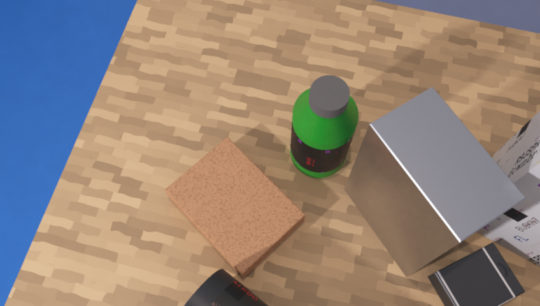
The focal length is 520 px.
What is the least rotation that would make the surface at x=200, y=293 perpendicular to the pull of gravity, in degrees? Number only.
13

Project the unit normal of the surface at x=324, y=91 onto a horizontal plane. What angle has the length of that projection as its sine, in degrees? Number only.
0

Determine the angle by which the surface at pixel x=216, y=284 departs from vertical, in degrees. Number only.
53

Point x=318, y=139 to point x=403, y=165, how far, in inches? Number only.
3.5

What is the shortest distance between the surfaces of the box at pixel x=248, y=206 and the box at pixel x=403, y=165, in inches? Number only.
1.9

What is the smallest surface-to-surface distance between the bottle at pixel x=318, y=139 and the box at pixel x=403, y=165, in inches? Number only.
0.7

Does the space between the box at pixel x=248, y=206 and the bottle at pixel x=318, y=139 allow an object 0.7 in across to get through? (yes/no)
Yes.

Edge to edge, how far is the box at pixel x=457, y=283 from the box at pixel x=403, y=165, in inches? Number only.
0.4

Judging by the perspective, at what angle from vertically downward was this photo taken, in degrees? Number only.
22

